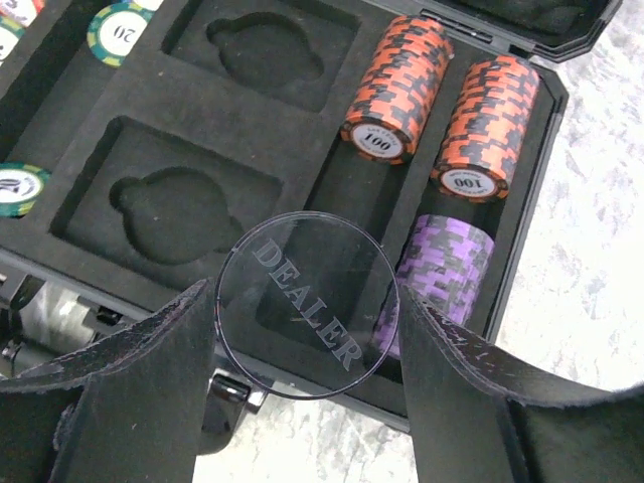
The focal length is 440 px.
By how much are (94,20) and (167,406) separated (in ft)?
0.783

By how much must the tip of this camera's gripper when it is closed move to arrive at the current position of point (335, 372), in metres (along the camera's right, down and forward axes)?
(0.008, 0.026, -0.002)

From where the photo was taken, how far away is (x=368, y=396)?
190 millimetres

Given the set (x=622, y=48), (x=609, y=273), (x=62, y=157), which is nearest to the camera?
(x=62, y=157)

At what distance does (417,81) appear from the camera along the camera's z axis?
0.213 m

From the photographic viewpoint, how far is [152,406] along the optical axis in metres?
0.088

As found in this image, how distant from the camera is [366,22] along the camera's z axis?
239 millimetres

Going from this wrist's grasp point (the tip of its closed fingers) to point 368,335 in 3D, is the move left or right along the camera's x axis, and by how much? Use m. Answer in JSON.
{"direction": "right", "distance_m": 0.020}

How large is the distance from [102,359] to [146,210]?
154 mm

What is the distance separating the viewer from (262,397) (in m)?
0.191

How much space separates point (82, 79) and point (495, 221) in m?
0.236

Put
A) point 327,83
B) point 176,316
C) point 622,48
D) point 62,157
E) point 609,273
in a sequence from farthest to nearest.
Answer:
point 622,48
point 609,273
point 327,83
point 62,157
point 176,316

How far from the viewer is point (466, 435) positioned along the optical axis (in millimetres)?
75

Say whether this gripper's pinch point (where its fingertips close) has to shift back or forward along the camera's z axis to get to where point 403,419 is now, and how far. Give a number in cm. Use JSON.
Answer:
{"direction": "forward", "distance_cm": 4.0}

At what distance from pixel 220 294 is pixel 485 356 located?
9.5 centimetres

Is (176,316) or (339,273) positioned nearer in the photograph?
(176,316)

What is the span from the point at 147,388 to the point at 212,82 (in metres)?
0.176

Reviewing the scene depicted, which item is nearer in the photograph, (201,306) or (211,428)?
(201,306)

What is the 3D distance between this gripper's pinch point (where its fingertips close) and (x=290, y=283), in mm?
8

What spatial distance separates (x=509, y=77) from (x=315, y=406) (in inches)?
7.88

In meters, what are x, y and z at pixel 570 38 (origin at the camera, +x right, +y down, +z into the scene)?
(0.137, -0.112, 0.235)

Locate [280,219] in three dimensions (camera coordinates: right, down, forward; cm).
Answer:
(-1.5, -0.8, 15.4)

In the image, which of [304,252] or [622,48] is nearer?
[304,252]

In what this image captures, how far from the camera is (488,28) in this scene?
0.240m

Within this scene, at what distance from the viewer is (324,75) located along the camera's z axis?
0.790ft

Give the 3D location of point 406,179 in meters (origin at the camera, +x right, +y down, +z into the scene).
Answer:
(0.042, -0.031, 0.216)

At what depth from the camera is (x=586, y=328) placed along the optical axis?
0.846ft
